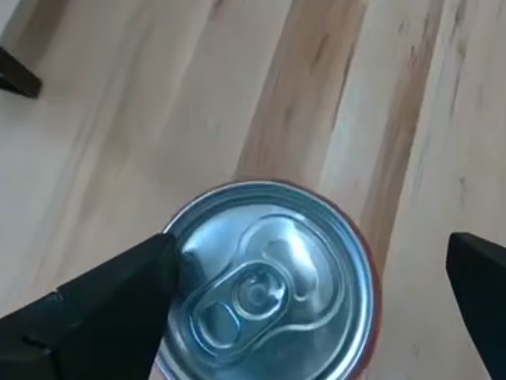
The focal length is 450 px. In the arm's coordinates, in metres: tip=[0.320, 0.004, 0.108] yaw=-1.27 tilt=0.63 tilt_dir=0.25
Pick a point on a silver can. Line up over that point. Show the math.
Silver can: at (266, 347)
Where the gripper would land: (316, 256)
Gap right in the picture: about -0.013 m
Gap up in the picture: about -0.020 m
Picture right, in the arm's axes = (cos(yaw), sin(yaw)) = (cos(-1.27), sin(-1.27)) = (0.296, -0.955)
Picture up, in the arm's axes = (-sin(yaw), cos(yaw)) = (0.955, 0.296)
Move = gap right * picture right + gap up * picture up = -0.013 * (0.296, -0.955) + (-0.020) * (0.955, 0.296) = (-0.023, 0.006) m
New position = tip + move = (0.320, 0.004) + (-0.023, 0.006) = (0.297, 0.010) m
Length of the move = sqrt((-0.023)^2 + 0.006^2) = 0.024 m
Lined up to begin with (within 0.02 m)? 0.024 >= 0.02, so no
